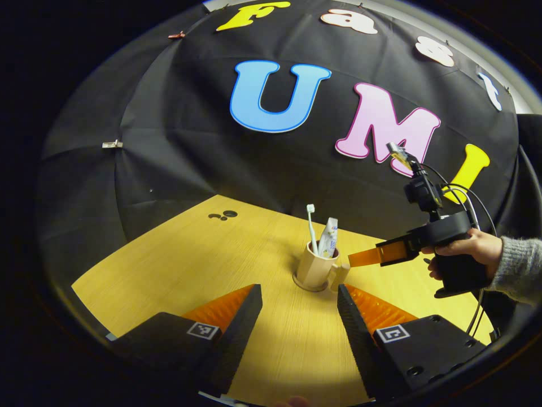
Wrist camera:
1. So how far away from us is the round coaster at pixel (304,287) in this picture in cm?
About 37.7 cm
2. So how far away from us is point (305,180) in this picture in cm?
About 64.9 cm
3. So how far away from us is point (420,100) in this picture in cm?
About 37.4 cm
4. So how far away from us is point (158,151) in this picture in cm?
About 63.9 cm
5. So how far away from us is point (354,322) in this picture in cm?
About 8.3 cm
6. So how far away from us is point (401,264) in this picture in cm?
About 51.5 cm
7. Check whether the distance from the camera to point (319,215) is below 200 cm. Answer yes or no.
Yes
